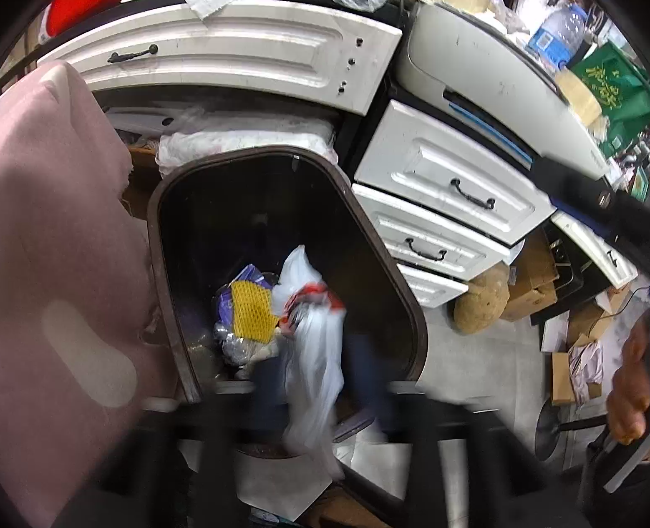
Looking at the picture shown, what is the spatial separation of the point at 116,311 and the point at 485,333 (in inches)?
44.50

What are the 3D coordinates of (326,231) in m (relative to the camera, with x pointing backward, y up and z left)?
(-0.321, 0.041, -0.001)

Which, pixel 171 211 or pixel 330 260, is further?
pixel 330 260

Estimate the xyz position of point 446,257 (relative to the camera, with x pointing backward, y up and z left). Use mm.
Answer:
(-571, 19, -292)

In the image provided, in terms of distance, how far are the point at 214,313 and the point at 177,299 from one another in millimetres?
209

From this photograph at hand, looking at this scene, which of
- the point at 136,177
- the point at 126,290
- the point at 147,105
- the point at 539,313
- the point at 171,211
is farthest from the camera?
the point at 539,313

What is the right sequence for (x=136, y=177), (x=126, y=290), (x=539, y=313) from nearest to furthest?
(x=126, y=290) → (x=136, y=177) → (x=539, y=313)

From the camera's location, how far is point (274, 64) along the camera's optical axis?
0.875 ft

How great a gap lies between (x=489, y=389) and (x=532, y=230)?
26.73 inches

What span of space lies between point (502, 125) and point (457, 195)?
176 millimetres

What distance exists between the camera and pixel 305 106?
42.4 cm

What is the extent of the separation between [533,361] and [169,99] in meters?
1.73

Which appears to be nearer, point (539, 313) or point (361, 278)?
point (361, 278)

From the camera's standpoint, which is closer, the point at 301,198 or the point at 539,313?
the point at 301,198

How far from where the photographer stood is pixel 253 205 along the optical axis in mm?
338

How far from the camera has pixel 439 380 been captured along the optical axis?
0.74m

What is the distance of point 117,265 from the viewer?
0.406 ft

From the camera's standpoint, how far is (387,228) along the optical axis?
1.711 ft

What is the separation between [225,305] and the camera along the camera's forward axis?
1.291ft

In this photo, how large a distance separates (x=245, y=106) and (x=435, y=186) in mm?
402

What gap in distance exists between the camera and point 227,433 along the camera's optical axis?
2.24 inches

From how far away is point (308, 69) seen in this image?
27.0cm

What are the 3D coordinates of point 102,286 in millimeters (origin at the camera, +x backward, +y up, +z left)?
(-105, -11, 127)
